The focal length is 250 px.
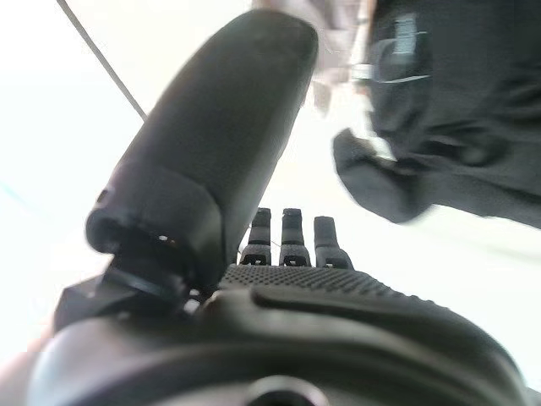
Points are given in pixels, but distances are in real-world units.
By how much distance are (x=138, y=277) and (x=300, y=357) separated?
0.036 m

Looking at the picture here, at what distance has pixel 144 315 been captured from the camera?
55 millimetres

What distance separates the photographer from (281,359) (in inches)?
1.91

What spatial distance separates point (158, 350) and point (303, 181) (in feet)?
1.711

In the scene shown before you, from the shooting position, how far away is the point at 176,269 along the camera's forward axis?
5.4 cm

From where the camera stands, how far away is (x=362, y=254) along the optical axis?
58.7cm

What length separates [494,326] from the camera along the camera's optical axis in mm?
435

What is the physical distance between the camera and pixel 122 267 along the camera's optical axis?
0.175ft

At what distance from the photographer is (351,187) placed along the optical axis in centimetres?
35.2

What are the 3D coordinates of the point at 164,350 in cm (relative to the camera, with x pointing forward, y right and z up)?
(4.8, -1.6, -2.8)

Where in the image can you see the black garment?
[457,111]

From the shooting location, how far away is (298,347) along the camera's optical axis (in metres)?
0.050

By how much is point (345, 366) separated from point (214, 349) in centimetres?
2.5

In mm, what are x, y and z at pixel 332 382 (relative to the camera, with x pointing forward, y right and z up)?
(48, 15, -34)
